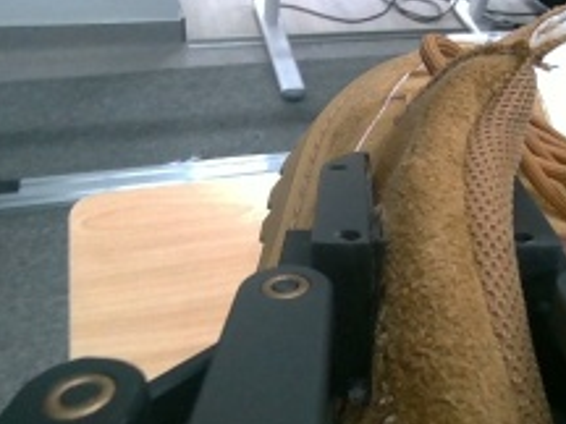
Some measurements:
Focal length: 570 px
depth check: the point at [108, 184] vs the point at [457, 187], which is farther
the point at [108, 184]
depth check: the point at [6, 85] vs the point at [564, 74], which is farther
the point at [6, 85]
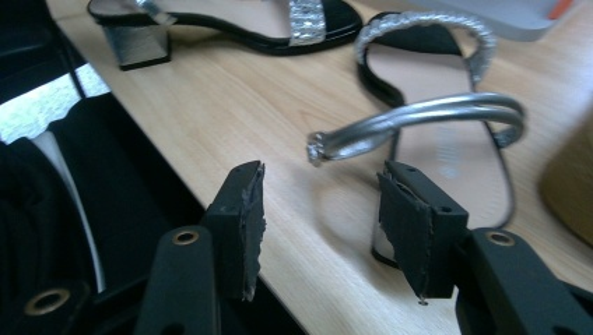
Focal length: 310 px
depth check: the point at [256, 129] vs the point at [592, 228], which is farther
the point at [256, 129]
depth check: the point at [306, 292] vs the point at [403, 243], which is farther
the point at [306, 292]
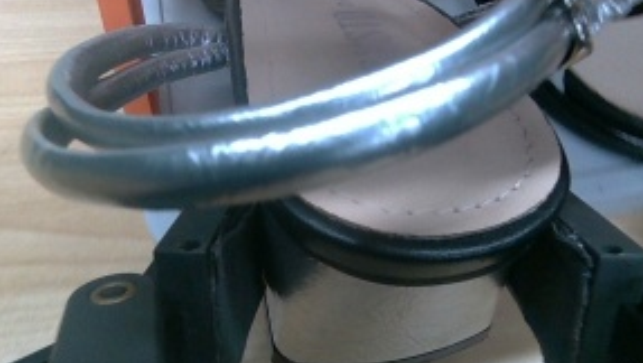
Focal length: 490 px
depth check: the point at [554, 140] vs the point at [261, 160], which is farther
the point at [554, 140]
depth check: the point at [218, 305] vs the point at [157, 1], which is farther
the point at [157, 1]
